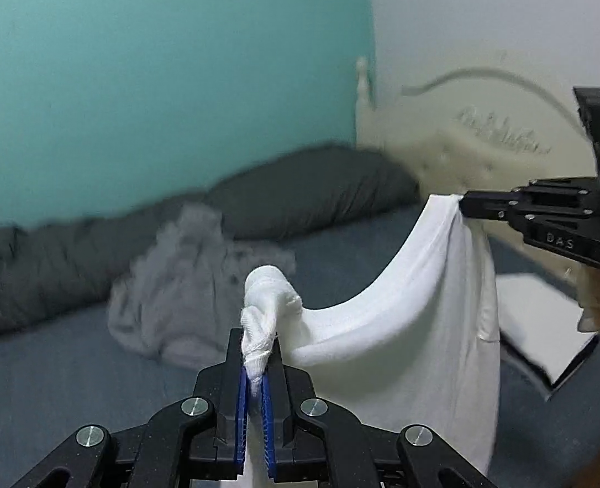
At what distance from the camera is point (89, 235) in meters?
0.934

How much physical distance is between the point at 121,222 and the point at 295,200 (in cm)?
59.5

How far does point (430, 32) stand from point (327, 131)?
0.675 metres

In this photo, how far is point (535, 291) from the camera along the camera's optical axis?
74.8 cm

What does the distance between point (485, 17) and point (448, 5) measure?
0.524 feet

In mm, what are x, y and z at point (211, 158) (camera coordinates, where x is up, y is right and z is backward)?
(339, -344, -1279)

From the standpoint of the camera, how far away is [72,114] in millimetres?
914

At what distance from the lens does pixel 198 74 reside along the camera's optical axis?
1.110m

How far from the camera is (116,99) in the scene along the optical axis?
986 mm

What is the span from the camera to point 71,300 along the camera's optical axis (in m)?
0.796

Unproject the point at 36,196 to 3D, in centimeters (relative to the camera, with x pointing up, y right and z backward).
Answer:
(17.9, -93.7, -93.9)

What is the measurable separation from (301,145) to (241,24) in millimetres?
592

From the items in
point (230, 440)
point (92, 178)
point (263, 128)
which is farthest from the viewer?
point (263, 128)

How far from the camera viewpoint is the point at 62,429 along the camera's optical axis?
521 mm

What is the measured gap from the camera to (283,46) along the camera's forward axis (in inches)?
48.24

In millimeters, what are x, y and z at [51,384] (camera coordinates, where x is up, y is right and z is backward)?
(-351, -599, -615)

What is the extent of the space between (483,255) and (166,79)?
117.2 cm

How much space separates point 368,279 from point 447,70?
78.2 centimetres

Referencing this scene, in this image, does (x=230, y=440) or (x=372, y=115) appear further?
(x=372, y=115)

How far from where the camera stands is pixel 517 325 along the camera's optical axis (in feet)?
2.182

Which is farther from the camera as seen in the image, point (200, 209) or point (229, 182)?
point (229, 182)

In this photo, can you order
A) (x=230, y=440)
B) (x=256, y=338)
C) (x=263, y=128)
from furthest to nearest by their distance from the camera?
1. (x=263, y=128)
2. (x=256, y=338)
3. (x=230, y=440)
